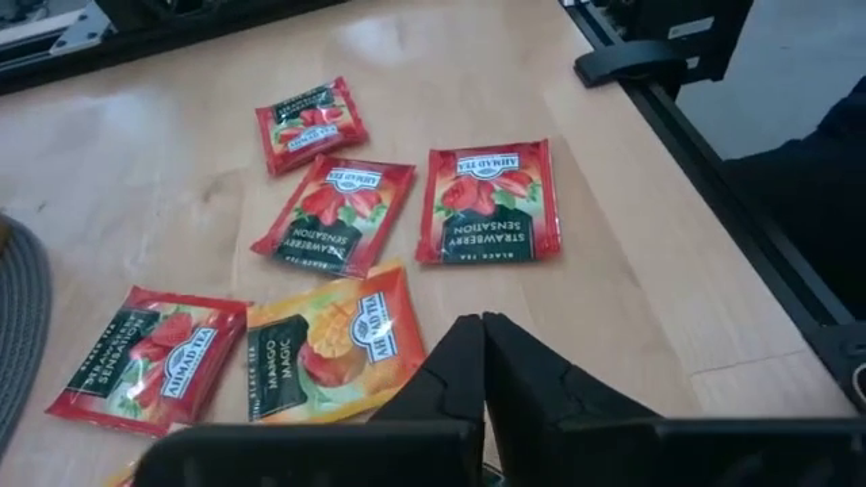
Operator: What's the forward offset of the mango packet seen at (334, 351) from the fingertips along the tool axis?
Robot: about 6.2 cm
Operator: Compute the up-down displacement of the mango packet seen at (334, 351) from the gripper's pointing axis in the tool frame.
Robot: down 4.9 cm
Operator: Tell me the along-axis distance from the gripper's tips to the red packet seen at (489, 218).
Robot: about 10.4 cm
Operator: Is the red packet seen at (489, 218) to the gripper's left or to its right?
Robot: right
Operator: Which way to the mango packet seen at (334, 351) from the tool tip, left or right?
Robot: left
